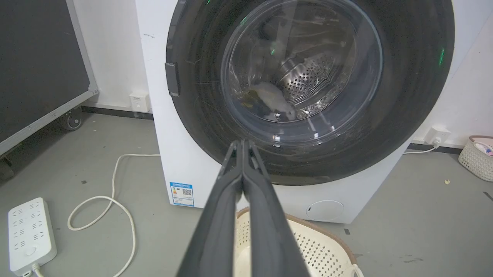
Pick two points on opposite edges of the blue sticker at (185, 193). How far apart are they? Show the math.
True size ≈ 7.3 cm
Edge pixels: (171, 195), (193, 193)
Size in the image = √((193 − 171)² + (195 − 193)²) = 22 px
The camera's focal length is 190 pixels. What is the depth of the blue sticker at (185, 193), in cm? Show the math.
Depth = focal length × true size ÷ size in the image = 190 × 7.3 ÷ 22 = 63.0 cm
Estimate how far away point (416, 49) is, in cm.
29.3
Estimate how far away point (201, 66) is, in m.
0.355
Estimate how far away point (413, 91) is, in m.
0.324
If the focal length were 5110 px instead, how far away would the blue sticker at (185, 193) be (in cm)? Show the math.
Depth = focal length × true size ÷ size in the image = 5110 × 7.3 ÷ 22 = 1695.6 cm
